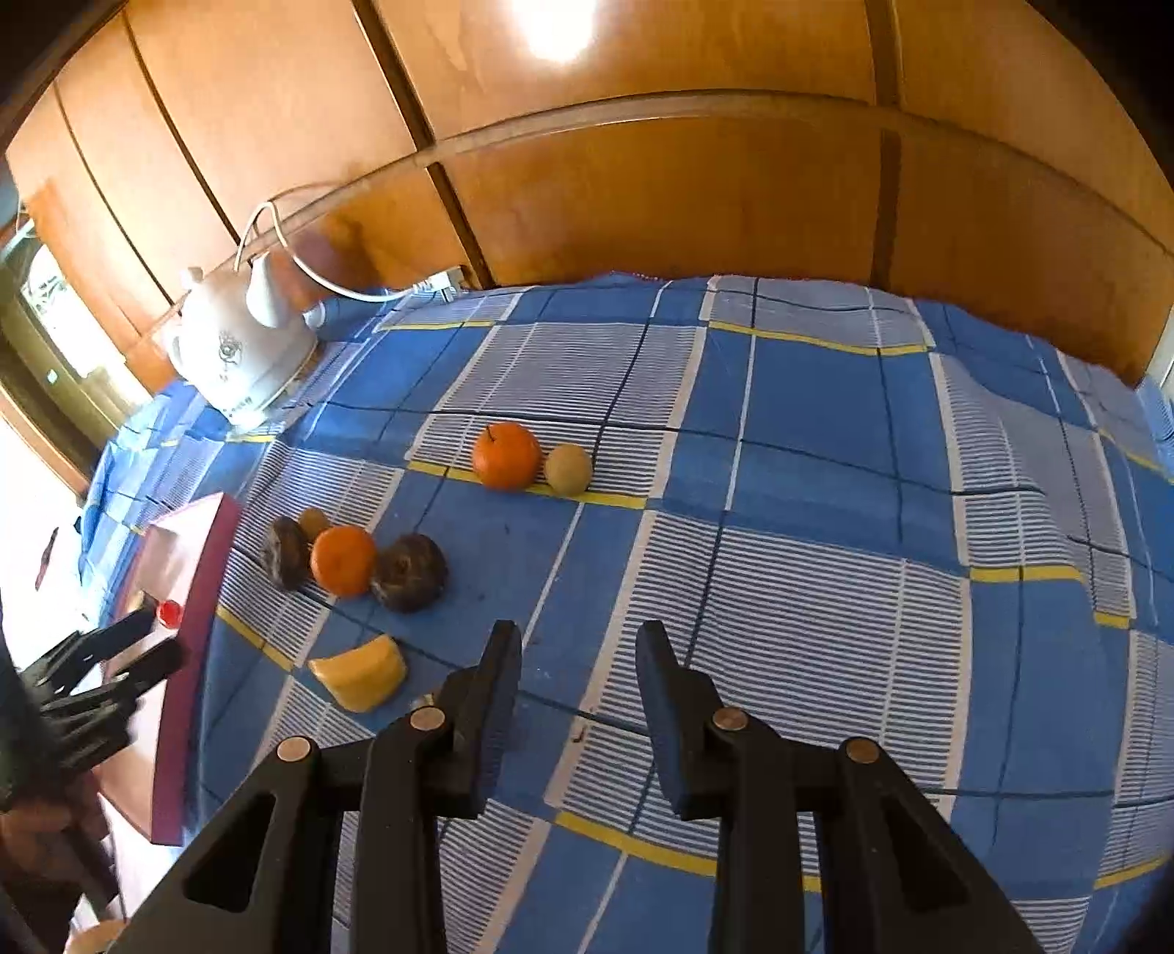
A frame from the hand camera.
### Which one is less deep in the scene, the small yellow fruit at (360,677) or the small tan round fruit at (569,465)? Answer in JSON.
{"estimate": "small yellow fruit"}

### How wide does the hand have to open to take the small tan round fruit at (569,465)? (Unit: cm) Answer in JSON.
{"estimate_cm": 2.5}

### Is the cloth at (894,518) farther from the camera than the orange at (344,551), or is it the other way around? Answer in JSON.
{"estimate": "orange"}

